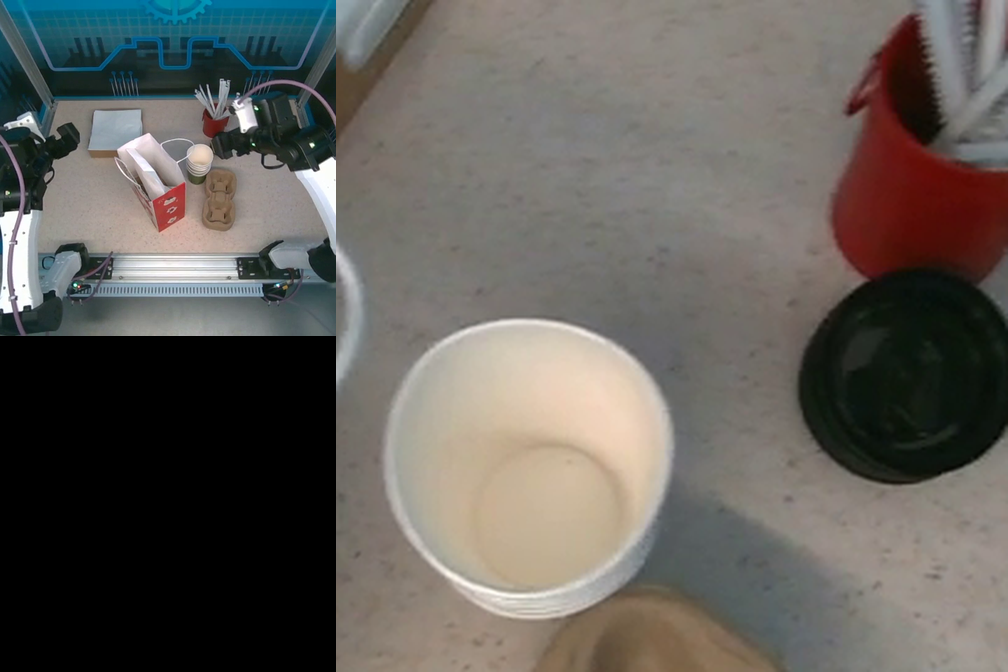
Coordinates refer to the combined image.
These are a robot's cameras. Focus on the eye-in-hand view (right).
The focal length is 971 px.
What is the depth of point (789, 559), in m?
0.450
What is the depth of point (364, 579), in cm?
45.7
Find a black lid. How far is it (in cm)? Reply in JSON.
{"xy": [913, 376], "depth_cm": 42.6}
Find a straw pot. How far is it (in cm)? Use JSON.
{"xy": [937, 186], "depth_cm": 40.7}
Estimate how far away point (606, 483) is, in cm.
39.4
